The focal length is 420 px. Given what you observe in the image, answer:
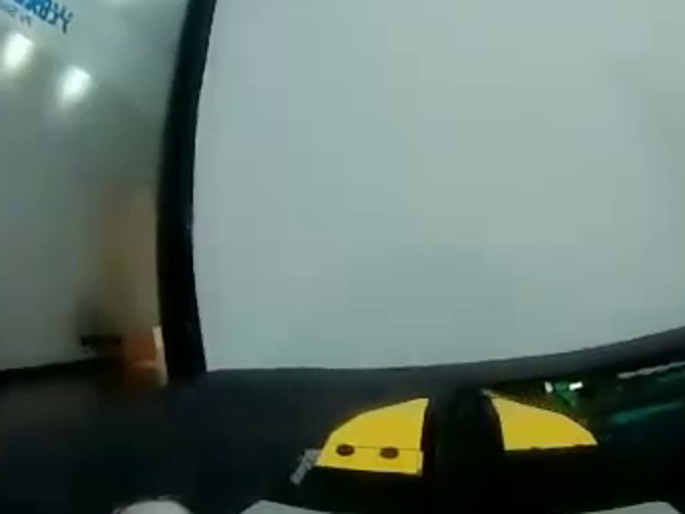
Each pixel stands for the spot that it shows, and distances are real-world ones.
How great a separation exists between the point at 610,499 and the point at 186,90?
2.965ft

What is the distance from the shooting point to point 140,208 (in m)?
0.704

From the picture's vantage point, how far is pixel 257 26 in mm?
767

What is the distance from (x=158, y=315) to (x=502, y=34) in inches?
31.11

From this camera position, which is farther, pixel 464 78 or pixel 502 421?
pixel 464 78

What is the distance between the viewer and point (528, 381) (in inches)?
13.19

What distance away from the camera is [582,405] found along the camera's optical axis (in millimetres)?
239

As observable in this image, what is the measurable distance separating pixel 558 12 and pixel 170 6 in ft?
2.533

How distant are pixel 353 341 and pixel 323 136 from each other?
342 millimetres

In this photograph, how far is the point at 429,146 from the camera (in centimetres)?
64.2

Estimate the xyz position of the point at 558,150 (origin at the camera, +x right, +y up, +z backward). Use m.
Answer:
(0.328, 0.164, -0.573)

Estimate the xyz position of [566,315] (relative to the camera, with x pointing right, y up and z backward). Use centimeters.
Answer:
(32.9, -9.5, -56.5)

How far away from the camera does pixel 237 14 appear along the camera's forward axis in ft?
2.586

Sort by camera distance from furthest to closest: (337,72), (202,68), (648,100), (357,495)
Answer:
(202,68) > (337,72) > (648,100) > (357,495)

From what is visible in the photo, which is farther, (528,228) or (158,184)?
(158,184)

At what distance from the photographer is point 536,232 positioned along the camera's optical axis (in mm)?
583

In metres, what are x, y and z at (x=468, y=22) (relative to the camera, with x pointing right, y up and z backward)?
(0.200, 0.405, -0.626)

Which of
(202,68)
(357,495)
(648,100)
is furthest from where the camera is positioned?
(202,68)

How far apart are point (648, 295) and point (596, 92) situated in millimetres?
344

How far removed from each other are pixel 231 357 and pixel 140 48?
58.6cm

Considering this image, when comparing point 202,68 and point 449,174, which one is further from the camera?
point 202,68

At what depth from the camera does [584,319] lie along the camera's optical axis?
0.555 metres

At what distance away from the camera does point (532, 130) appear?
588mm
